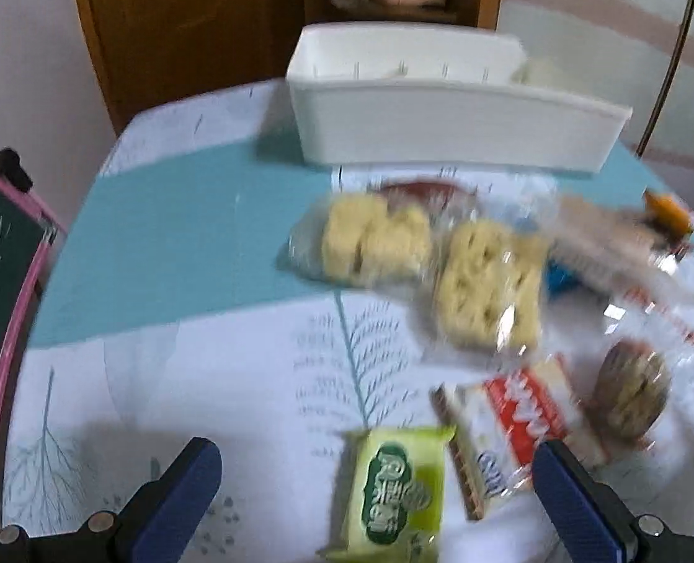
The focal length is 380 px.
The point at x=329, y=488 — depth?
Approximately 0.157 m.
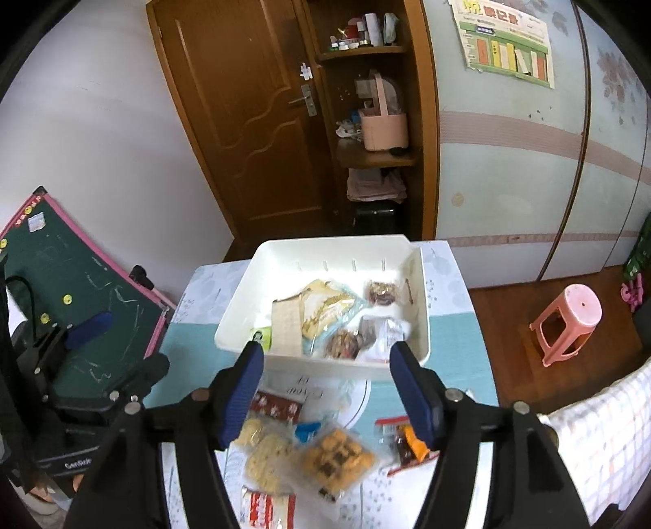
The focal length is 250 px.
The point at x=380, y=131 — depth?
Approximately 0.796 m.
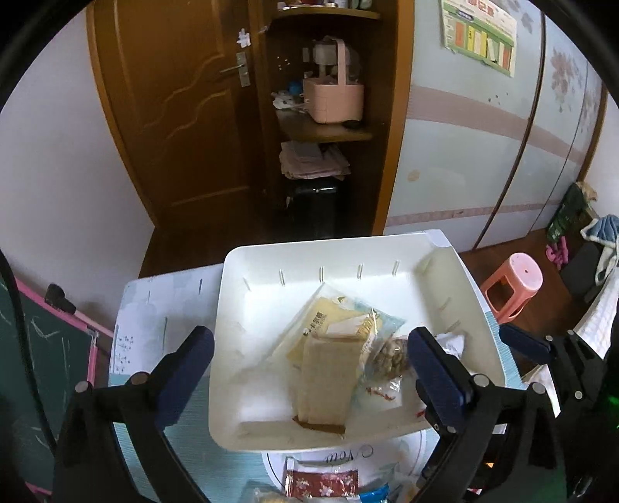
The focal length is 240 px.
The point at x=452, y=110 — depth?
Approximately 0.565 m.
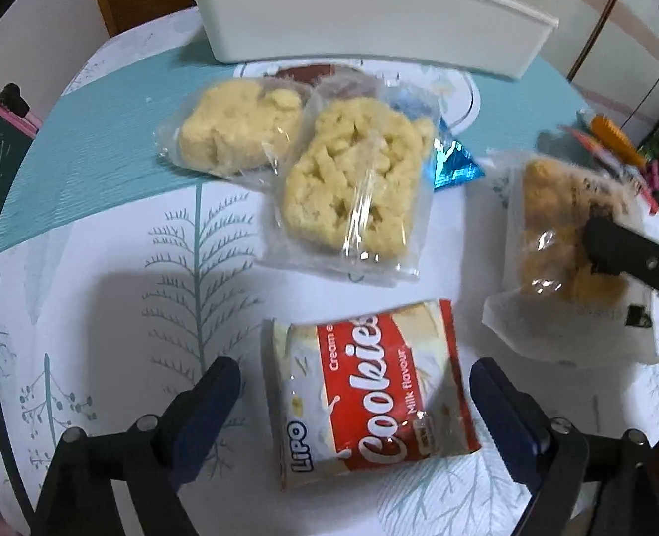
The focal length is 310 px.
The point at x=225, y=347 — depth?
Approximately 0.124 m.
